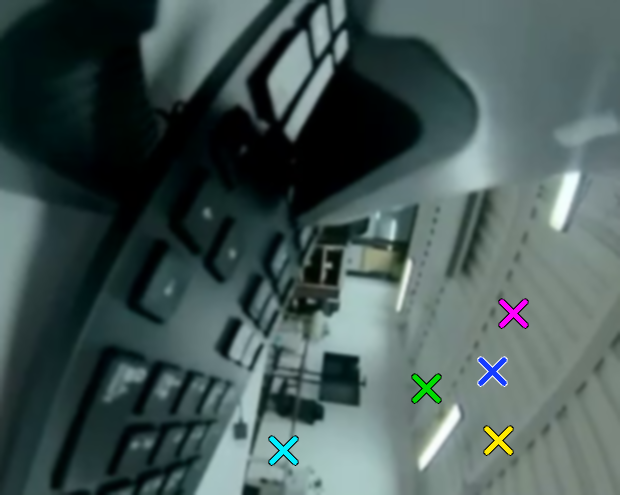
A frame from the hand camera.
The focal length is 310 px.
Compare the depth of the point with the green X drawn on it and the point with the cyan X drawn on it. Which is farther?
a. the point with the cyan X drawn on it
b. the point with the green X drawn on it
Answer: b
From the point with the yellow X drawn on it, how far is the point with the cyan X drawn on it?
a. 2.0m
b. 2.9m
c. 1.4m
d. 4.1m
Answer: b
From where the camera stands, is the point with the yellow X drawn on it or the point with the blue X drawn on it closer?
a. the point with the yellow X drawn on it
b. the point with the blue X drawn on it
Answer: a
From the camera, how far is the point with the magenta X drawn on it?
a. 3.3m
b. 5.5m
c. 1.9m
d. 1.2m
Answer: a
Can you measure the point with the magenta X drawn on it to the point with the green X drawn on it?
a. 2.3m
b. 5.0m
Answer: a
